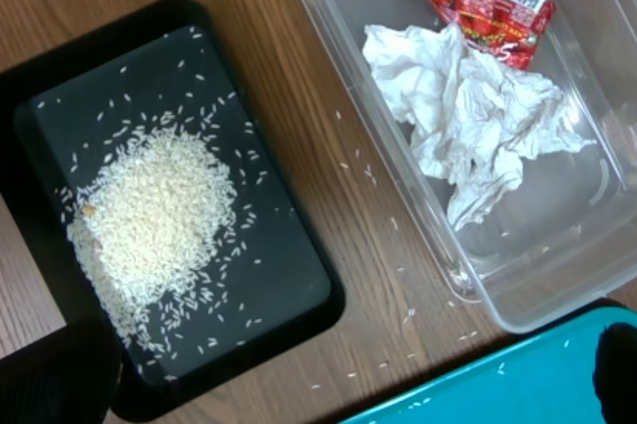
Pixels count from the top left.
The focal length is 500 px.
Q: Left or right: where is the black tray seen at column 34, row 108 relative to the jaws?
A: To bring the tool in line with the black tray seen at column 34, row 108, nudge it left.
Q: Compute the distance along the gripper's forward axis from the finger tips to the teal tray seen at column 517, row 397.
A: Measured along the approach axis, the fingertips are short of the teal tray seen at column 517, row 397 by 22 centimeters.
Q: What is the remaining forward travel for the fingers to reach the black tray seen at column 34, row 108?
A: The forward distance from the fingertips along the tool axis to the black tray seen at column 34, row 108 is 30 centimeters.
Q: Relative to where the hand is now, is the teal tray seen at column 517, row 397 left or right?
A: Horizontally, the teal tray seen at column 517, row 397 is offset from the gripper to the right.
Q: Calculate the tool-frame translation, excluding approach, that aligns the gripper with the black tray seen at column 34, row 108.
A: Aligning the claw with the black tray seen at column 34, row 108 in the end effector's frame takes 25 centimeters left and 6 centimeters down.
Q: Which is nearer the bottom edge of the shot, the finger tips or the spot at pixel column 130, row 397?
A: The spot at pixel column 130, row 397 is closer to the bottom edge than the finger tips.
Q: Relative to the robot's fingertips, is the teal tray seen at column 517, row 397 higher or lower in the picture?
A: In the picture, the teal tray seen at column 517, row 397 appears lower than the robot's fingertips.
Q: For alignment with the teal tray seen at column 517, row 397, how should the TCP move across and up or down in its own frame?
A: The alignment correction needed for the teal tray seen at column 517, row 397 in the gripper's frame is 13 centimeters right and 28 centimeters down.
